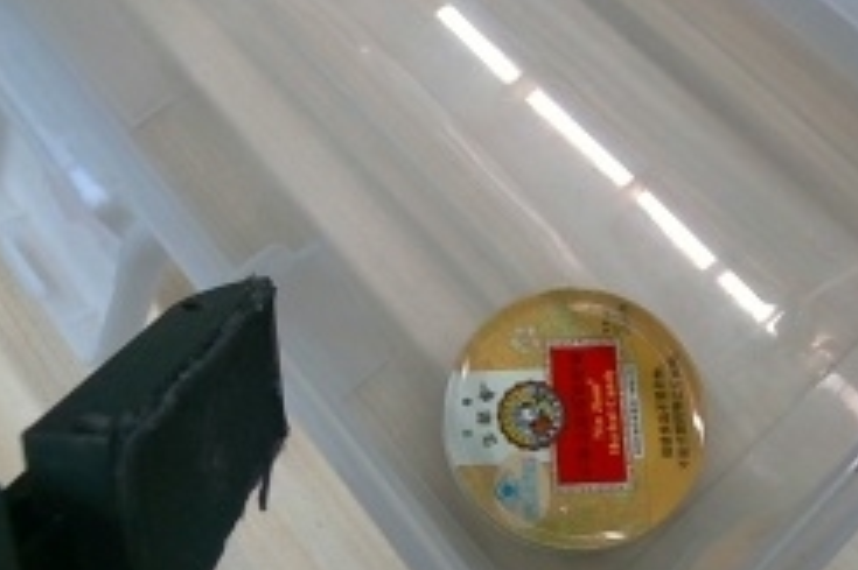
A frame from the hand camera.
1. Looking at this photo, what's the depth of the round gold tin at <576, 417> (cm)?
19.7 centimetres, roughly.
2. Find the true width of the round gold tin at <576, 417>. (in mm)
Close to 65 millimetres.
